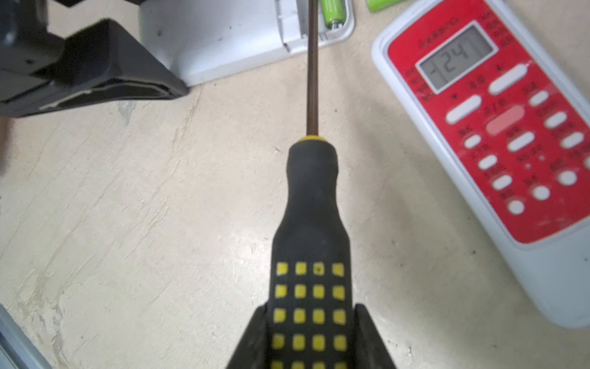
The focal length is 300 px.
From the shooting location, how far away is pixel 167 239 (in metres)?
0.194

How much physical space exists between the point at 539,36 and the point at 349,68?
0.084 m

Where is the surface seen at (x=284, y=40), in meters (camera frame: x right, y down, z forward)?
(-0.005, -0.070, 0.150)

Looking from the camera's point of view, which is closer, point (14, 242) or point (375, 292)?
point (375, 292)

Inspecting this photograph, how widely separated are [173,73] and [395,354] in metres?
0.179

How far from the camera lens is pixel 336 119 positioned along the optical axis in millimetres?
154

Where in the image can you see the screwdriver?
(310, 216)

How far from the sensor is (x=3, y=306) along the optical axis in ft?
0.828

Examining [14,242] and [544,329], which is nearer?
[544,329]

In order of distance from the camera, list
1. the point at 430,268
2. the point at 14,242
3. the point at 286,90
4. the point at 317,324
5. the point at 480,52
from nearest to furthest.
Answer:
1. the point at 317,324
2. the point at 480,52
3. the point at 430,268
4. the point at 286,90
5. the point at 14,242

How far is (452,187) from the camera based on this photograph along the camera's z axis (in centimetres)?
13.5

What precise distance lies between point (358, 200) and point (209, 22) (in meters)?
0.120

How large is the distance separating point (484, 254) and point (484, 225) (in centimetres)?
1.8

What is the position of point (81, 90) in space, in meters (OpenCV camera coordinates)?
(-0.083, -0.035, 0.119)

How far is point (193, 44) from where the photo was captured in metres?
0.164

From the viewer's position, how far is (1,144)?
25.7 centimetres

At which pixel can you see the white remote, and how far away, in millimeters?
(220, 26), 158 millimeters

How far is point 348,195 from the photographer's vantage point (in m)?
0.152

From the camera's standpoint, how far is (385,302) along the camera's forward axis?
146mm

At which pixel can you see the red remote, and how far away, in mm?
(535, 151), 110 mm
